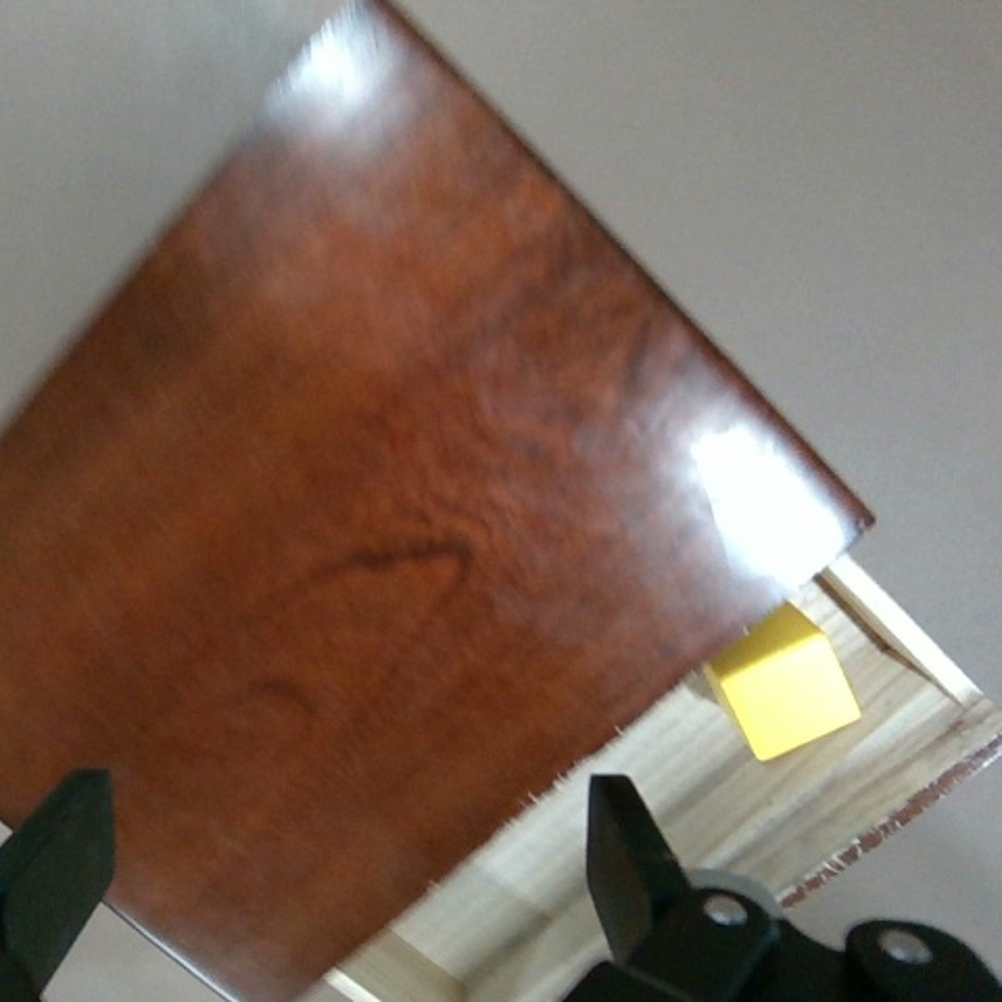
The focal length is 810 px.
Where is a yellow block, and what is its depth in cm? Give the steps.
Pixel: (785, 681)
Edge pixels: (737, 728), (835, 650)
Size in the image = sqrt((835 - 737)^2 + (728 - 650)^2) = 125 px
True size: about 5.4 cm
Depth = focal length * true size / size in the image = 810 * 5.4 / 125 = 35.0 cm
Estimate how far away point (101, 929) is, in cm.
60.3
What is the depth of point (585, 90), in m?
0.458
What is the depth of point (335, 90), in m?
0.270
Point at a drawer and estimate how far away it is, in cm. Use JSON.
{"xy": [904, 735], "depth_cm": 36.7}
